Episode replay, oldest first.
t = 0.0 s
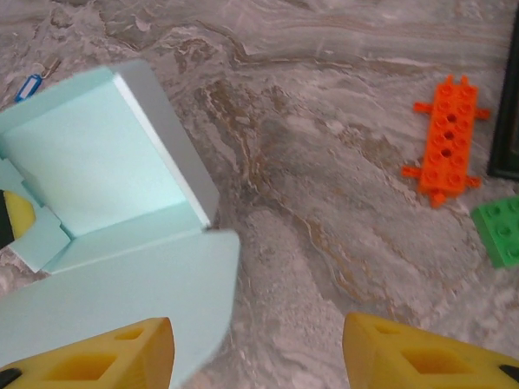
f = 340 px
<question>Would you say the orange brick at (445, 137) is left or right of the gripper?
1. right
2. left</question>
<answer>1.</answer>
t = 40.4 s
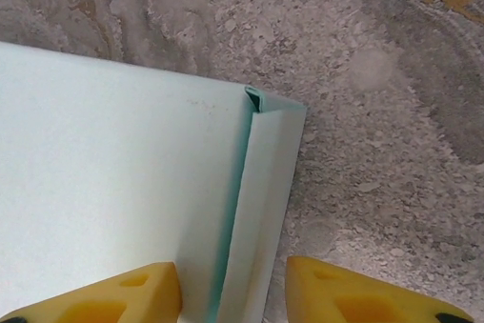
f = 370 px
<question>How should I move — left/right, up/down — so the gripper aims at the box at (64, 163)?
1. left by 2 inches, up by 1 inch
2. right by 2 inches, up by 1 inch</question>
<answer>1.</answer>
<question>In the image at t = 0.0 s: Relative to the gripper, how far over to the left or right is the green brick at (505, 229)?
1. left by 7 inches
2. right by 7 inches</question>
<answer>2.</answer>
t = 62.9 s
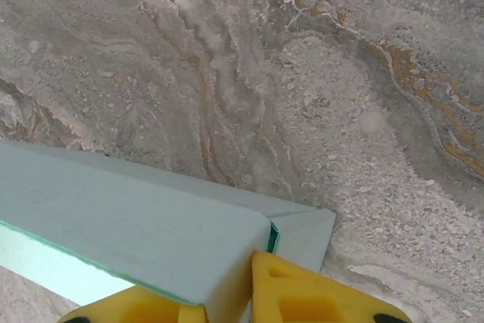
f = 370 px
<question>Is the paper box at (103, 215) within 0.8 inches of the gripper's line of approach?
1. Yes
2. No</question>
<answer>2.</answer>
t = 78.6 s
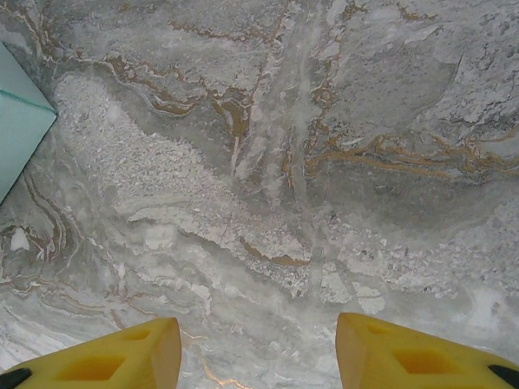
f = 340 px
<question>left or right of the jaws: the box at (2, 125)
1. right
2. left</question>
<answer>2.</answer>
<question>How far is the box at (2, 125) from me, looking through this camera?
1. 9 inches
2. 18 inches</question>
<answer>1.</answer>
